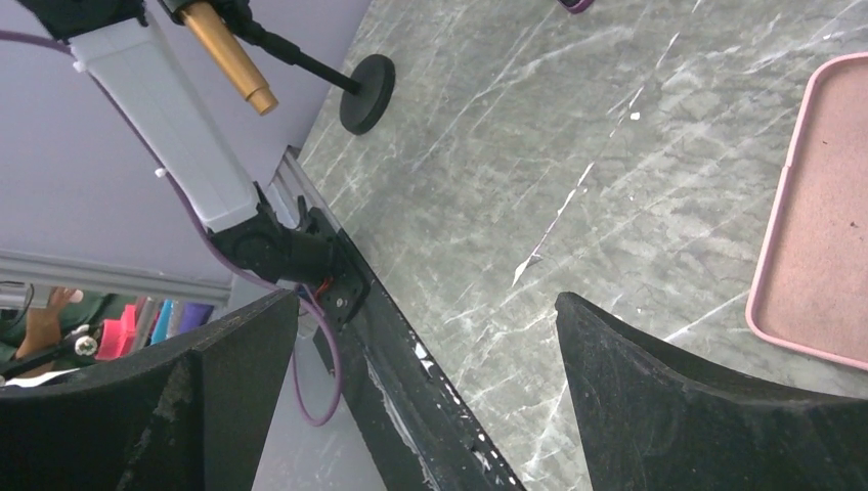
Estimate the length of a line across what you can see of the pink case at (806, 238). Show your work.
True size: about 13.9 cm
Edge pixels: (806, 85), (806, 354)
Apparent size = 354 - 85 = 269 px
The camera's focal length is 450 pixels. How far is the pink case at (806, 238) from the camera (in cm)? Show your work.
Distance = focal length * true size / apparent size = 450 * 13.9 / 269 = 23.3 cm
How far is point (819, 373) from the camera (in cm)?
21.1
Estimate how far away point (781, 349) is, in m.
0.22
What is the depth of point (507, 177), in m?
0.39
